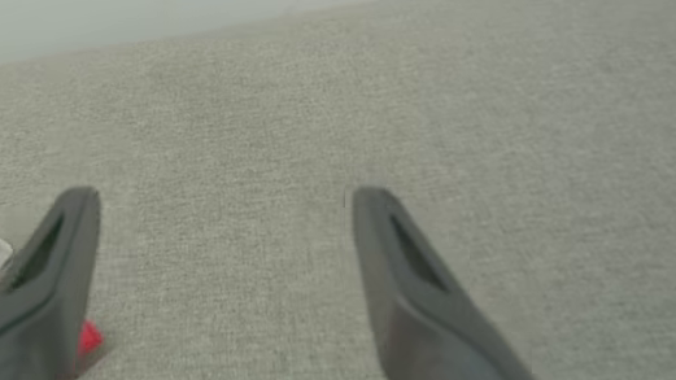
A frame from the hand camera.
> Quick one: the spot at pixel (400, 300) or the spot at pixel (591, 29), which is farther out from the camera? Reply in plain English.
Comparing the spot at pixel (591, 29) with the spot at pixel (400, 300), the object at greater depth is the spot at pixel (591, 29).
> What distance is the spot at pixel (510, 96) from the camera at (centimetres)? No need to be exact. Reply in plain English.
Along the camera's viewing axis, the spot at pixel (510, 96) is 33 cm out.
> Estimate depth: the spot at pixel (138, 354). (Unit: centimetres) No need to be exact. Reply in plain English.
From the lens, the spot at pixel (138, 354) is about 22 cm away.
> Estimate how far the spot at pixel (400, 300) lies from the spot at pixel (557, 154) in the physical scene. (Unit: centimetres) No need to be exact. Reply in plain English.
The 3D distance between the spot at pixel (557, 154) and the spot at pixel (400, 300) comes to 23 cm.
